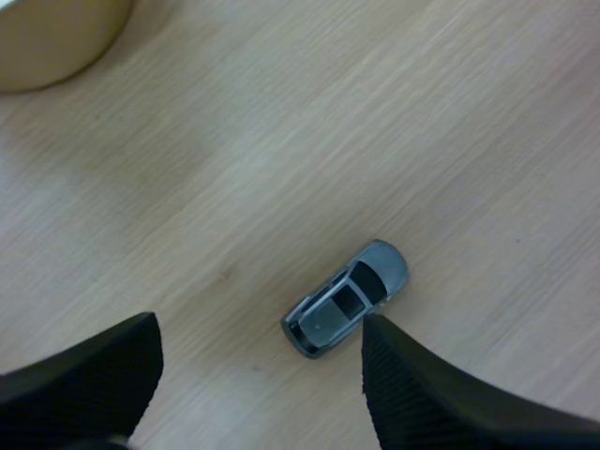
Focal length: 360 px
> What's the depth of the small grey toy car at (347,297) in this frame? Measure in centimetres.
16.3 centimetres
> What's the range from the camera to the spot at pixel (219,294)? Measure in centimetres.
18.5 centimetres
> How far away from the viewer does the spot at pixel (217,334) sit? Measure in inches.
7.1 inches
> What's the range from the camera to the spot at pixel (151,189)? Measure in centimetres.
19.2 centimetres
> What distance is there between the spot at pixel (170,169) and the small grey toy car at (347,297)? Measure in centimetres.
11.5 centimetres
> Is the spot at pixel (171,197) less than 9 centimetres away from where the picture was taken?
No
